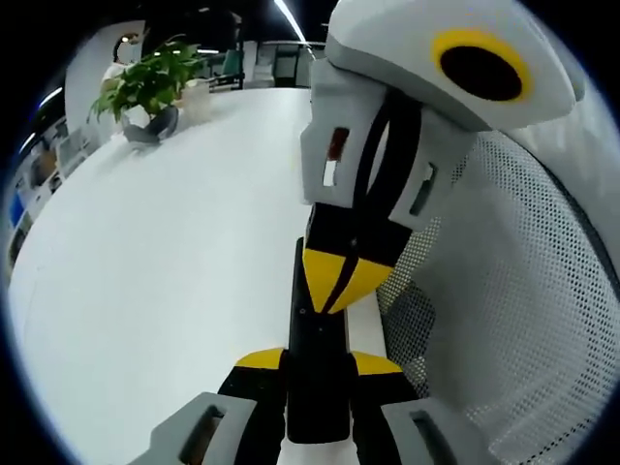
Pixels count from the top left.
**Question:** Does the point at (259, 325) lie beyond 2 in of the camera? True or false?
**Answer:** True.

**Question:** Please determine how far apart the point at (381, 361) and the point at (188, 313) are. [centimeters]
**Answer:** 14.5 cm.

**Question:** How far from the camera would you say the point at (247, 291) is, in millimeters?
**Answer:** 158 mm.

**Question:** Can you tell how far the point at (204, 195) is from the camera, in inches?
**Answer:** 9.1 in.

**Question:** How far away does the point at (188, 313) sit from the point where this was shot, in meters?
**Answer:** 0.135 m.

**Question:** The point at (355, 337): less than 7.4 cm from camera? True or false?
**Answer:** False.

